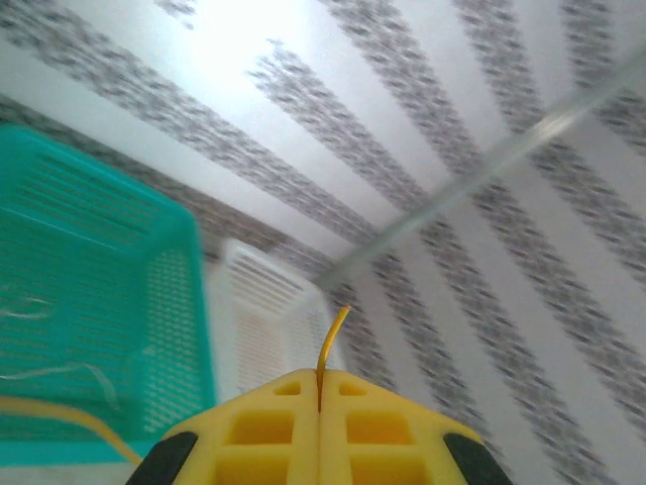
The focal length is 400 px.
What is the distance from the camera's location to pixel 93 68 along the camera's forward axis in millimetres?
457

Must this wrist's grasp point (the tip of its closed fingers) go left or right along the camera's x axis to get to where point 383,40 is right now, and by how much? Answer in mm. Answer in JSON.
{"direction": "right", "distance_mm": 93}

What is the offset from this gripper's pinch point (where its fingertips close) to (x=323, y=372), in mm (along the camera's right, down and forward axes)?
(1, -6, -5)

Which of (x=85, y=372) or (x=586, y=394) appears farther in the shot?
(x=586, y=394)

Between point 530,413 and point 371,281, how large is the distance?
0.407 metres

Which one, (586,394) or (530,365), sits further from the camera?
(530,365)

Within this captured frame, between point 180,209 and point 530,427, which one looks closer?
point 180,209

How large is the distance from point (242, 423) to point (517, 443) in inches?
30.11

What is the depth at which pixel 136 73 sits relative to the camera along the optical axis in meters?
0.477

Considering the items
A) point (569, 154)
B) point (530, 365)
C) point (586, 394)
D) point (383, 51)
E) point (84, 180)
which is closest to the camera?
point (84, 180)

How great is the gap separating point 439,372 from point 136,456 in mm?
589

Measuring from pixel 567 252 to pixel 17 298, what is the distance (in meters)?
0.832

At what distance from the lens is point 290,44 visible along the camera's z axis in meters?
0.514

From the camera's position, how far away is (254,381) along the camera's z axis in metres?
0.651

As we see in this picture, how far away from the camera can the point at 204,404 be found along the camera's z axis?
0.431 metres

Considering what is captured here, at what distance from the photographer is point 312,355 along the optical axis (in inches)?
28.66

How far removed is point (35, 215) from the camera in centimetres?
50.1

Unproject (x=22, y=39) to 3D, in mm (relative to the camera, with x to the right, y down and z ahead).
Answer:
(-309, -217, 414)

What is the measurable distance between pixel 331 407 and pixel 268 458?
17 mm

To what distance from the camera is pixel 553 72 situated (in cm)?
69.5

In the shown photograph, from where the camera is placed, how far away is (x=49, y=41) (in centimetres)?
42.2

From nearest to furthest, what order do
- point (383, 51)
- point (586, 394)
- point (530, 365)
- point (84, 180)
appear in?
point (84, 180)
point (383, 51)
point (586, 394)
point (530, 365)

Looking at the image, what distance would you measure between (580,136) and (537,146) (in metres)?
0.074

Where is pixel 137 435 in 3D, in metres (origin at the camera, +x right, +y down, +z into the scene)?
(-0.204, 0.217, 0.449)

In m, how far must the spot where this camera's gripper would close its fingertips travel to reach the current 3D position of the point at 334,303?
0.892

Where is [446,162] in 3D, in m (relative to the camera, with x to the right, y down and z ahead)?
(0.264, -0.170, 0.804)

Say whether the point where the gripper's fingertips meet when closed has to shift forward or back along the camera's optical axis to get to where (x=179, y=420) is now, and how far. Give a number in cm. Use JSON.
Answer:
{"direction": "forward", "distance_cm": 34.2}
